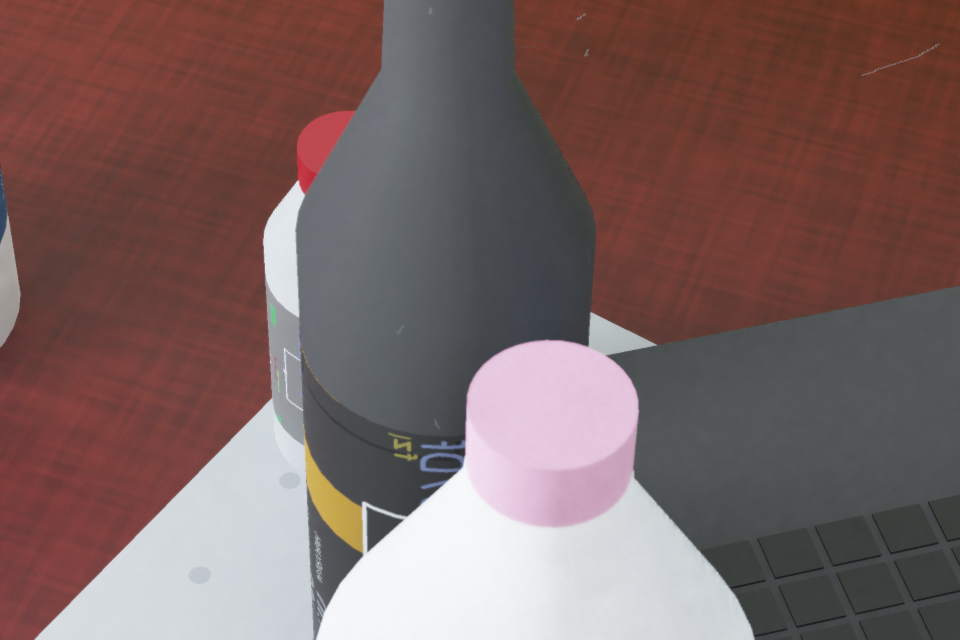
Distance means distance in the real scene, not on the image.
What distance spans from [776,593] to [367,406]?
195 millimetres

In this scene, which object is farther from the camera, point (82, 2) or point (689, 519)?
point (82, 2)

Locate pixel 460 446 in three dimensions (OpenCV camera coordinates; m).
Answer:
(-0.005, 0.032, 0.672)

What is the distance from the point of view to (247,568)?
2.715ft

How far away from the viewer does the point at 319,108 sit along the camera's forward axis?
3.191ft

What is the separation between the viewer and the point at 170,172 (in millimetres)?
948

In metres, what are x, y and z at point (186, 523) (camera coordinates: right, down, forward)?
(-0.093, 0.064, 0.839)

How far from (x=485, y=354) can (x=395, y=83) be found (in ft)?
0.240

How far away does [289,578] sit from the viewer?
0.825 meters

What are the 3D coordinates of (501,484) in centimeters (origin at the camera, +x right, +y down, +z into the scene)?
(0.4, 2.9, 46.0)

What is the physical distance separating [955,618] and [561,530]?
0.366 meters

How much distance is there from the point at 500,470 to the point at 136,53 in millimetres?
564

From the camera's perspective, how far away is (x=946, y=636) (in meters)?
0.799

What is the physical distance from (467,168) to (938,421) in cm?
28.6

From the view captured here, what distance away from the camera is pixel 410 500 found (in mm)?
689

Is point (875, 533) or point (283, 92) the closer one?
point (875, 533)

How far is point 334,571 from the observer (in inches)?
28.85

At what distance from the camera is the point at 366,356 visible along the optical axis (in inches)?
25.78

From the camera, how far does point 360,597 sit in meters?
0.510

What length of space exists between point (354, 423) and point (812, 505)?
0.691 ft
